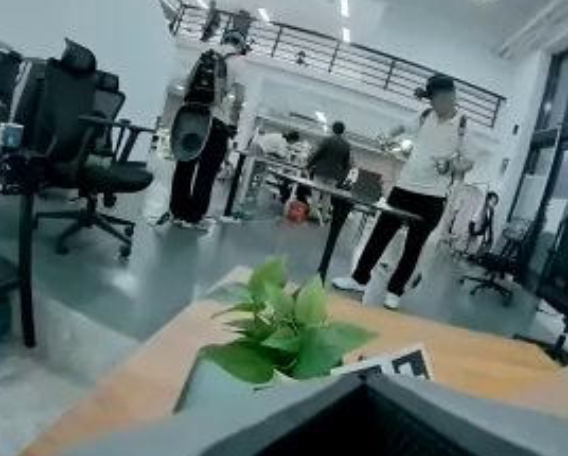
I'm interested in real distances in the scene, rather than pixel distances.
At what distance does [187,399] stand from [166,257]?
6.037ft

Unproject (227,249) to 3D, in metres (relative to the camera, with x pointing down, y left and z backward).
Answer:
(0.171, 0.458, -2.654)

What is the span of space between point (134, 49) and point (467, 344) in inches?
185.07

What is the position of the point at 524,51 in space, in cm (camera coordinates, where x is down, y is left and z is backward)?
(-353.1, -448.2, -457.0)

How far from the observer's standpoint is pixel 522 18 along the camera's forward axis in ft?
14.011

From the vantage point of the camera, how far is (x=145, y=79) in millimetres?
4331

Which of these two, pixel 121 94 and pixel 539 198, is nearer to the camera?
pixel 121 94

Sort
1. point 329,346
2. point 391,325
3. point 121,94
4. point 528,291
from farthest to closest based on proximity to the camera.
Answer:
1. point 528,291
2. point 121,94
3. point 391,325
4. point 329,346

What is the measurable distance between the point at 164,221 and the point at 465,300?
2.935 meters

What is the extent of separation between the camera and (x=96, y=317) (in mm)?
1301

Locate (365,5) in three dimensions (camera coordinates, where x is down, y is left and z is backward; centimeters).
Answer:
(-484.8, -153.7, -592.5)

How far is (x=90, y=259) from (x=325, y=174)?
3.207 metres

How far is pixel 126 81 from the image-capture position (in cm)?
389.4

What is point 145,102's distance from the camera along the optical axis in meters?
4.578

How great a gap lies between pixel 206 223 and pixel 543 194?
15.686 ft

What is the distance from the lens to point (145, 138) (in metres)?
5.070

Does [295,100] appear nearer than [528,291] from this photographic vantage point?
No

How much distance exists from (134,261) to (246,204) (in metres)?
2.736

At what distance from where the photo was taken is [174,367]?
1.535 feet

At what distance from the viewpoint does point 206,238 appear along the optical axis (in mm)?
2774

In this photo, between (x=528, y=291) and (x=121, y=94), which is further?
(x=528, y=291)

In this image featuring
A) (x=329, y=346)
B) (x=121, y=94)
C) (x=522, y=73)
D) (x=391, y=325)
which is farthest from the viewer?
(x=522, y=73)

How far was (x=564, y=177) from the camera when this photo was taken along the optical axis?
11.531 feet
